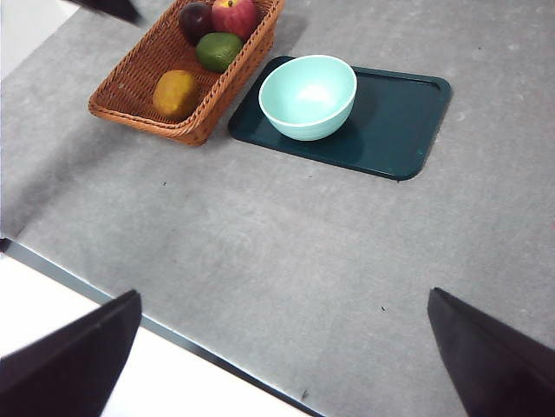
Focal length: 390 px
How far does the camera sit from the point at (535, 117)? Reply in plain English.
The point at (535, 117) has a depth from the camera of 45.2 centimetres.
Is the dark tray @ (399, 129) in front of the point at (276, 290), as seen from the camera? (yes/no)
No.
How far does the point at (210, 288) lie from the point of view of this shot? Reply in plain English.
The point at (210, 288) is at a depth of 42.9 centimetres.
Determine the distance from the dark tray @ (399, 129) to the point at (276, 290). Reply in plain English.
The estimated distance from the point at (276, 290) to the dark tray @ (399, 129) is 24.7 centimetres.
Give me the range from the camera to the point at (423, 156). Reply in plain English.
The range from the camera to the point at (423, 156) is 45.1 centimetres.
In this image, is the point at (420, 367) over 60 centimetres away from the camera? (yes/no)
No.
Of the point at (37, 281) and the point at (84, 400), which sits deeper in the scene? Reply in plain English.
Ranking the point at (37, 281) and the point at (84, 400) by depth, the farther comes out as the point at (37, 281).
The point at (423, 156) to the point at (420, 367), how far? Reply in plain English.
Straight-line distance, the point at (423, 156) to the point at (420, 367): 22.9 centimetres.
